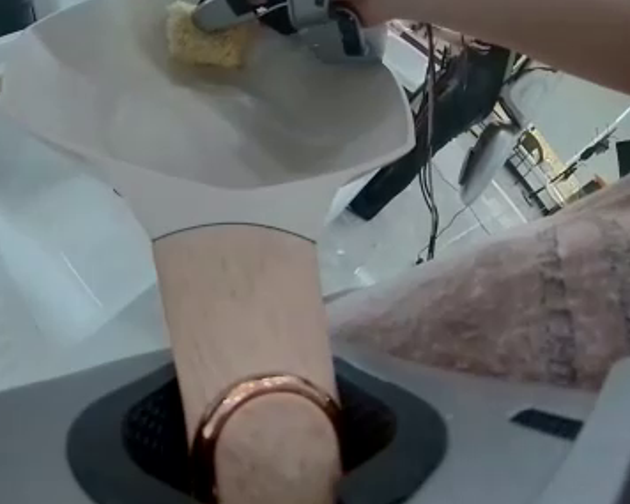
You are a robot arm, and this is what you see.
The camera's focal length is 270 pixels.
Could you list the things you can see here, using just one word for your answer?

Cables

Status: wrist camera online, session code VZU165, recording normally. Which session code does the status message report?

The session code is VZU165.

Depth to the scrubber seen at column 204, row 41, please. Tell me briefly.

Its depth is about 195 mm.

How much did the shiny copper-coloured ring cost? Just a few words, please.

Can't tell from the photo.

Work out how far point column 245, row 2 is from the scrubber seen at column 204, row 41. Tell me briefly.

It's about 70 mm.

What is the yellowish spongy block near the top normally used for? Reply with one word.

Cleaning

